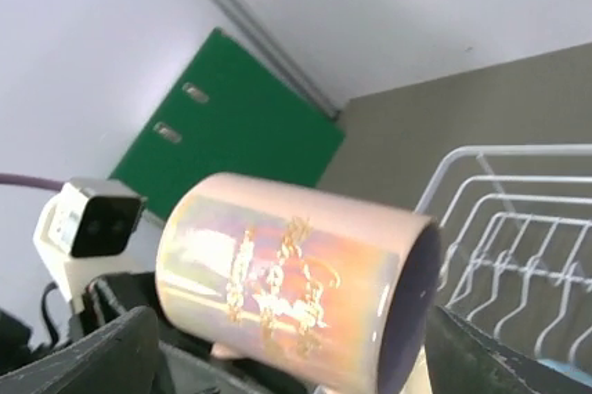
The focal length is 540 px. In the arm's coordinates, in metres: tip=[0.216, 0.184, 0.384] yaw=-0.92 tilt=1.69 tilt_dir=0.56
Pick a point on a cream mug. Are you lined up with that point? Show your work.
Cream mug: pixel (306, 281)
Going straight down, the gripper lands: below the image
Error right in the image ≈ -0.022 m
Error up in the image ≈ 0.055 m
Image right, in the arm's axes = (cos(yaw), sin(yaw)) = (cos(-0.92), sin(-0.92)) = (0.606, -0.796)
Image up, in the arm's axes = (-sin(yaw), cos(yaw)) = (0.796, 0.606)
Move = error right × image right + error up × image up = -0.022 × (0.606, -0.796) + 0.055 × (0.796, 0.606) = (0.030, 0.051) m
Goal = tip + move = (0.216, 0.184) + (0.030, 0.051) = (0.246, 0.235) m
Distance to move = √(0.030² + 0.051²) = 0.059 m
Lined up (within 0.02 m)? 0.059 ≥ 0.02, so no
